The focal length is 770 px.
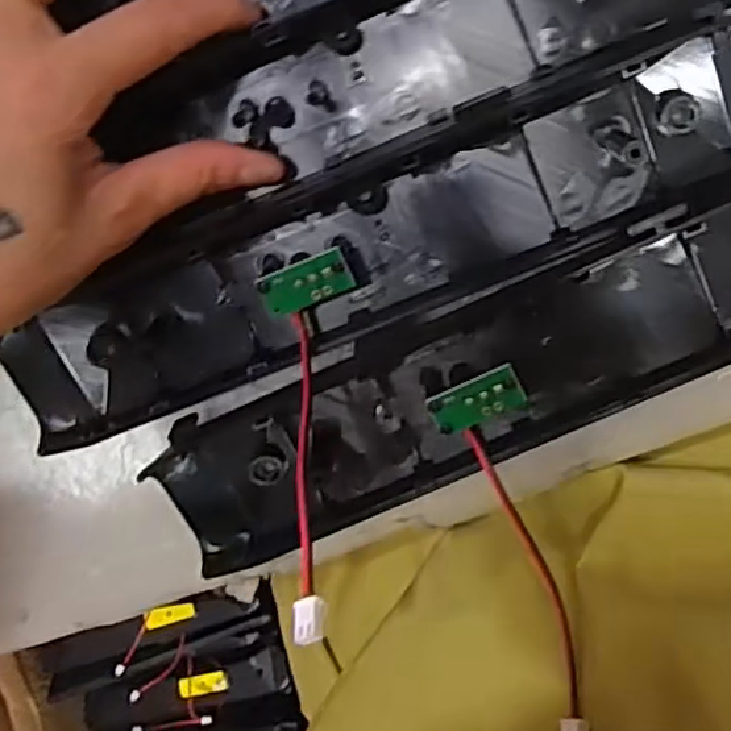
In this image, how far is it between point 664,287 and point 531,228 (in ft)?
0.16

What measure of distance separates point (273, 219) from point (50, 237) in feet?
0.25

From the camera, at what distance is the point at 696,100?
0.767ft

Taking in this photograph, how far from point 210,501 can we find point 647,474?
15.8 centimetres

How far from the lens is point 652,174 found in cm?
24.5

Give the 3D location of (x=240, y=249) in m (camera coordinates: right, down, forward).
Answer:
(-0.042, -0.043, 0.267)

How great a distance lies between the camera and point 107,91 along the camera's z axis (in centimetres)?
20.4

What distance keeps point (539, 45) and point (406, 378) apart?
0.398ft

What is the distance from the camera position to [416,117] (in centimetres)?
24.8

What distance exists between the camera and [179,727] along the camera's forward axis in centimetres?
111.9

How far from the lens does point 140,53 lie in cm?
20.3

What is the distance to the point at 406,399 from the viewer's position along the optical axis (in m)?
0.28

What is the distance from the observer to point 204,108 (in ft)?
0.86

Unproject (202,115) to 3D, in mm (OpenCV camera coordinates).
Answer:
(-56, -89, 262)

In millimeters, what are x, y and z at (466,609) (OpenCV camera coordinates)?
(39, 86, 308)

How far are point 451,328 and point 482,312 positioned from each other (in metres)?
0.01

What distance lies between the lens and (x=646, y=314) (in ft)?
0.84
